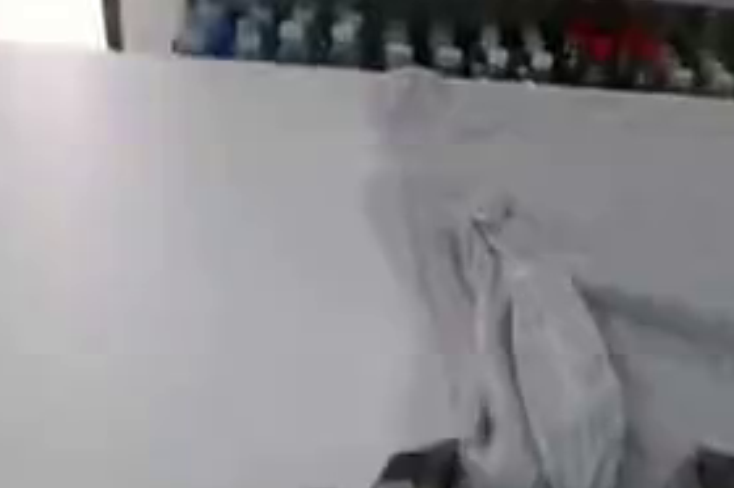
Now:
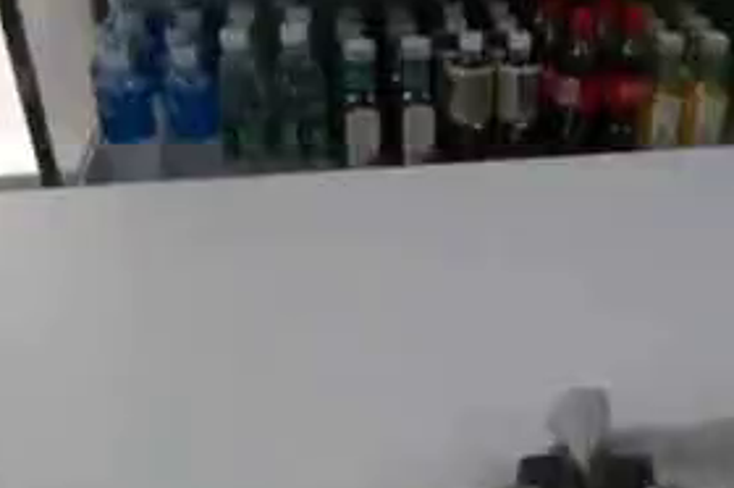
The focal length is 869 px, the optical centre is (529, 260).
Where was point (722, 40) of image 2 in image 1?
[730, 81]
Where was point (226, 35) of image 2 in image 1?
[287, 27]
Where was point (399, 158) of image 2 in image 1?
hidden
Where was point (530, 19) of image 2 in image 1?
[558, 45]
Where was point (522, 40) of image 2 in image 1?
[545, 60]
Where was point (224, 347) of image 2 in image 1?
[150, 135]
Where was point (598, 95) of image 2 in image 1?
hidden
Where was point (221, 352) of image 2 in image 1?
[147, 136]
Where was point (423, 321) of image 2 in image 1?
[288, 141]
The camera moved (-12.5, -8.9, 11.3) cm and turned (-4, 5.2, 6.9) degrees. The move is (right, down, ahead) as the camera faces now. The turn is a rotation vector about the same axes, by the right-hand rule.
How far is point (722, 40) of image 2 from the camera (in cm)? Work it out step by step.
Same point in image 1: (730, 81)
Lens distortion: small
With the camera's turn undone = (730, 81) rotated by (4, -5.2, -6.9) degrees = (625, 2)
Parallax in x = 625 - 722 = -97 px
Pixels from centre = 625 - 529 = 96 px
Depth = (focal length * move right - pixels from centre * move ahead) / parallax = (869 * (-12.5) - 96 * 11.3) / (-97) = (-10862.5 - 1084.8) / (-97) = -11947.3 / (-97) = 123.2 cm
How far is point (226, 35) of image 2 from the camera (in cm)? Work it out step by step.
Same point in image 1: (287, 27)
Lens distortion: small
With the camera's turn undone = (287, 27) rotated by (4, -5.2, -6.9) degrees = (162, -10)
Parallax in x = 162 - 226 = -64 px
Pixels from centre = 162 - 529 = -367 px
Depth = (focal length * move right - pixels from centre * move ahead) / parallax = (869 * (-12.5) - (-367) * 11.3) / (-64) = (-10862.5 - (-4147.1)) / (-64) = -6715.4 / (-64) = 104.9 cm
